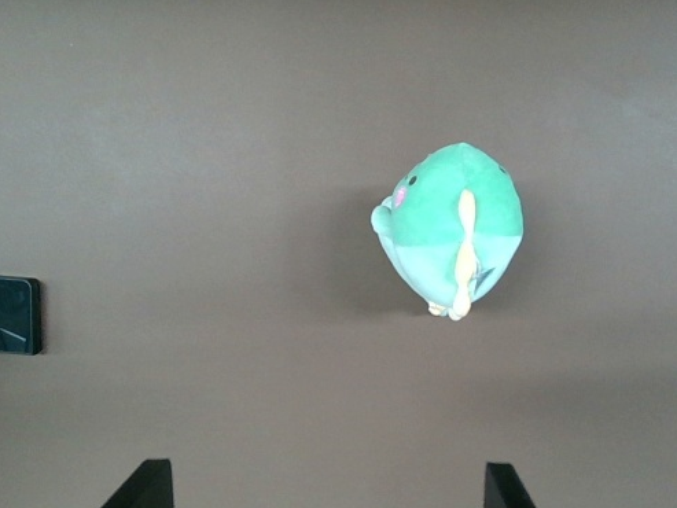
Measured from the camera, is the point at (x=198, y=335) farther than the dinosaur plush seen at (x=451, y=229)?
Yes.
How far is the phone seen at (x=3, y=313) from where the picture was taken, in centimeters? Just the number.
59.1
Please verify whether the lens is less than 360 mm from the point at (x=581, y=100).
No.
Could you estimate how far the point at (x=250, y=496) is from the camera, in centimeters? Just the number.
60.0
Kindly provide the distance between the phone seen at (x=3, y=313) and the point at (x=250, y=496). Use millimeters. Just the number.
338
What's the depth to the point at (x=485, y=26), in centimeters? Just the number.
54.0
